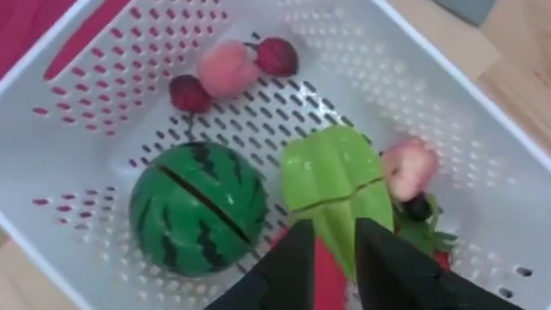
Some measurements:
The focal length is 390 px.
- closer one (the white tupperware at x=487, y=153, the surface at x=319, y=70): the white tupperware at x=487, y=153
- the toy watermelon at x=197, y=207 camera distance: 17.2 centimetres
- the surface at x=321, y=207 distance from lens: 17.0 centimetres
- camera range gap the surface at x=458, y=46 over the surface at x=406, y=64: 6.1 centimetres
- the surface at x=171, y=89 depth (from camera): 21.3 centimetres
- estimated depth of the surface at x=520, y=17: 21.5 centimetres
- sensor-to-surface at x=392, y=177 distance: 19.5 centimetres
